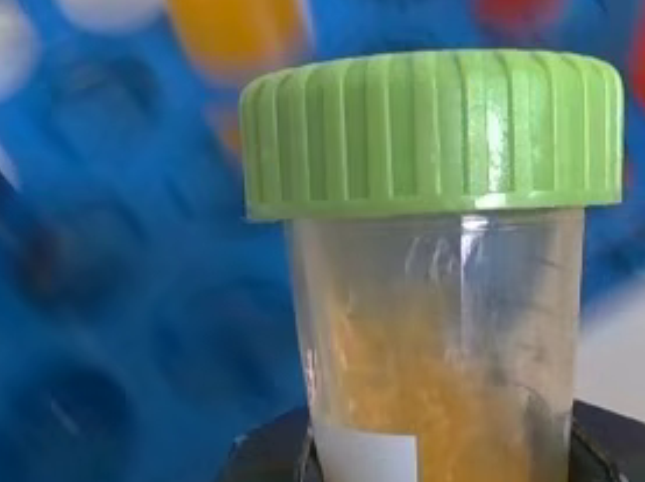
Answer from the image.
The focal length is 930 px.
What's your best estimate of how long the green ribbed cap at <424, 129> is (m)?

It comes to about 0.033 m.

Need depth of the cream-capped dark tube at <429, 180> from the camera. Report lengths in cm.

Around 7.3 cm.

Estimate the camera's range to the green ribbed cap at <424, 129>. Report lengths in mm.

Looks like 72 mm.

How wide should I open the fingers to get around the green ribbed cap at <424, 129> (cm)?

Just about 1.2 cm.

